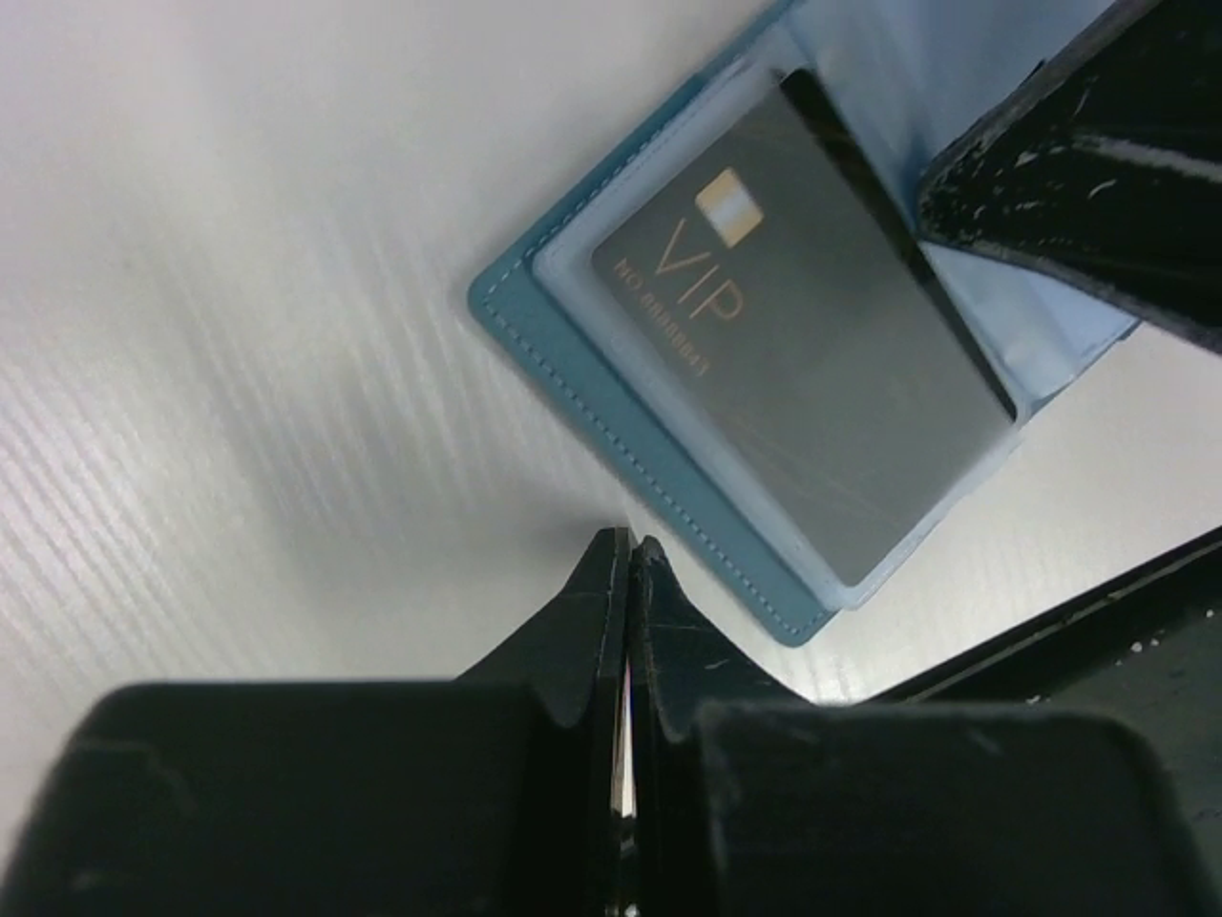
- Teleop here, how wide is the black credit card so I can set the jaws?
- 5.1 cm
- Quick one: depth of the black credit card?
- 13.5 cm
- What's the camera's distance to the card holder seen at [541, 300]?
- 13.0 cm
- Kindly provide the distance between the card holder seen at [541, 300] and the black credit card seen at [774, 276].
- 4.2 cm
